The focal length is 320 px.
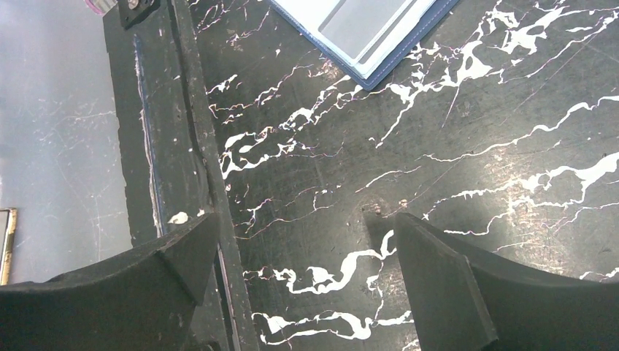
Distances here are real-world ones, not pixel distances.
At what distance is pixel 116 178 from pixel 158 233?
0.369 feet

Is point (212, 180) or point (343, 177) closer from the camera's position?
point (343, 177)

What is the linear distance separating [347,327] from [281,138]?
0.559ft

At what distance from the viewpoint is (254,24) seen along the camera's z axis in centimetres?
32.5

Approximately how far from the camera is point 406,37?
0.241m

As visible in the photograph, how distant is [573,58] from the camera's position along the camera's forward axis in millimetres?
198

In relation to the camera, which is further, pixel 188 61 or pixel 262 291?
pixel 188 61

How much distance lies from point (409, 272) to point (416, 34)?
190 mm

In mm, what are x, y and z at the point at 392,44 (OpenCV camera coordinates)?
(63, -103, 241)

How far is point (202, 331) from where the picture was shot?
31.5 centimetres

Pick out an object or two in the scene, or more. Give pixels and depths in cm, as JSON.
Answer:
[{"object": "card holder", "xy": [368, 31], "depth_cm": 24.9}]

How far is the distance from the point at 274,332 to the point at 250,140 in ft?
0.584

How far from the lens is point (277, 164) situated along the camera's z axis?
29.3 centimetres

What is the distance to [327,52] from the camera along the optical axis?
0.918 ft

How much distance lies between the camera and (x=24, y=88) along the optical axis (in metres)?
0.565

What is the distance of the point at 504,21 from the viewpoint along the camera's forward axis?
8.60 inches

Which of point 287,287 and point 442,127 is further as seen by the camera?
point 287,287

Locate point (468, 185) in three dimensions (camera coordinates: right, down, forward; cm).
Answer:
(11.0, 0.5, 21.8)
